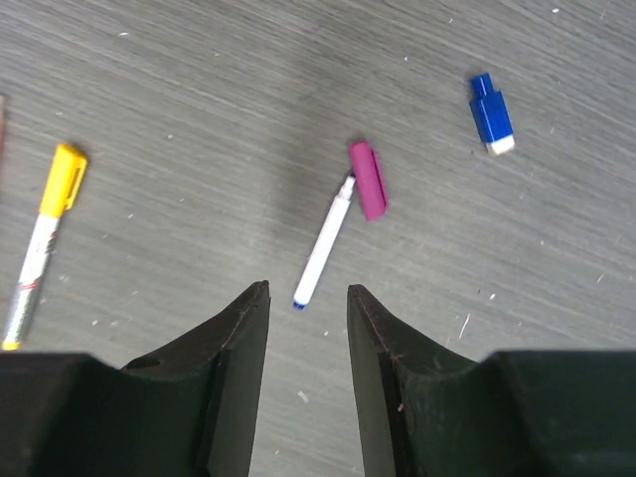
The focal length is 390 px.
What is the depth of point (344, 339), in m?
0.247
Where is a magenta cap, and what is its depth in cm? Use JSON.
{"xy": [372, 189], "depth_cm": 20.8}
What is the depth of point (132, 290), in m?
0.241
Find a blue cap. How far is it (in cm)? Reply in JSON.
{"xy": [489, 109], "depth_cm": 19.3}
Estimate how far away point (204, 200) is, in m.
0.223
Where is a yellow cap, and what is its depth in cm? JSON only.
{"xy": [65, 176], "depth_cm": 21.1}
